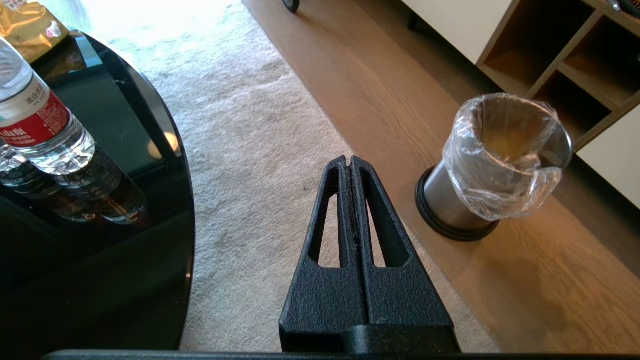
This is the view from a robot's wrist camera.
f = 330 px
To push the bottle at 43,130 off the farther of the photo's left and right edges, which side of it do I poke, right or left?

Left

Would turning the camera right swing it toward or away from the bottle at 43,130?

Away from

